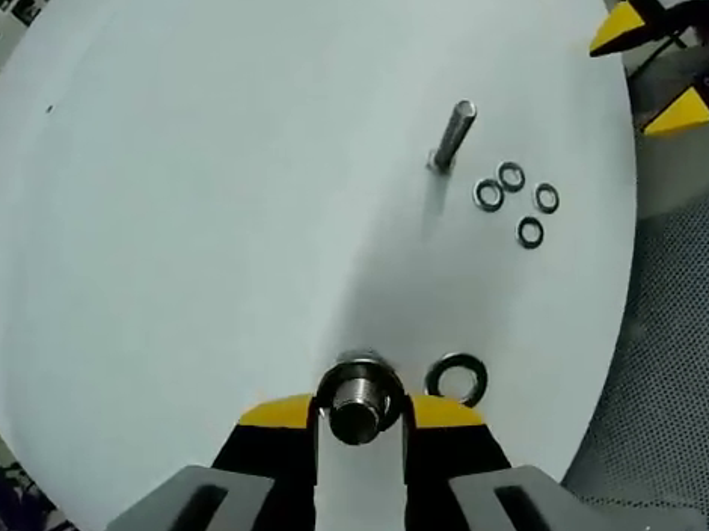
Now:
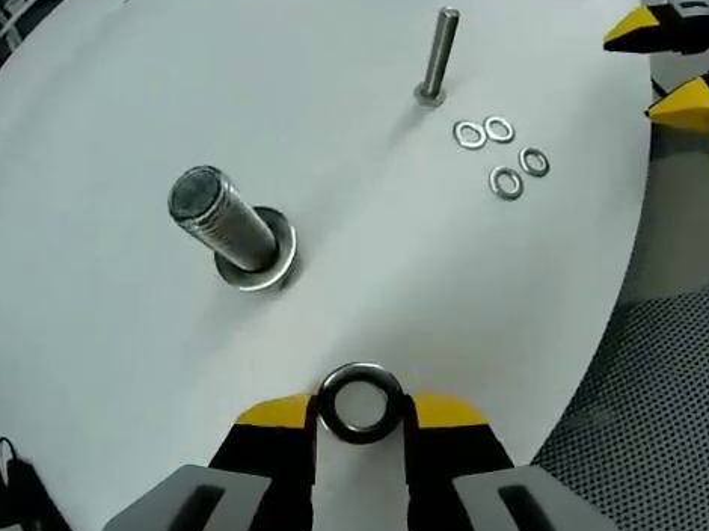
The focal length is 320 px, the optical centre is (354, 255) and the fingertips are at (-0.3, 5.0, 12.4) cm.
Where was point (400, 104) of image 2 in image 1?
[419, 183]
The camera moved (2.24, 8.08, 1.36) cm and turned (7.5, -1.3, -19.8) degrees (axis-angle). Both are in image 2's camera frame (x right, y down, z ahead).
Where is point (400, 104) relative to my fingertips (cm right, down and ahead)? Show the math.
In image 1: (419, 183)
Lens distortion: too large to triangulate
Estimated depth ≈ 16.3 cm
Right of the camera ≈ 2.5 cm
Down from the camera ≈ -8.4 cm
Offset = (right, down, depth) − fingertips = (2.5, -8.4, 16.3) − (-0.3, 5.0, 12.4) = (2.8, -13.4, 3.9) cm
If I closed now, would that point be between the fingertips? no
